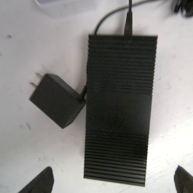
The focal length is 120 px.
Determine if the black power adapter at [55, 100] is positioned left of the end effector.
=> Yes.
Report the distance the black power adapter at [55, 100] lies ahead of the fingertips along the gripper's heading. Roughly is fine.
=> ~0.06 meters.
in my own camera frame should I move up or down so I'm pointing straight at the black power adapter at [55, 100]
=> Up.
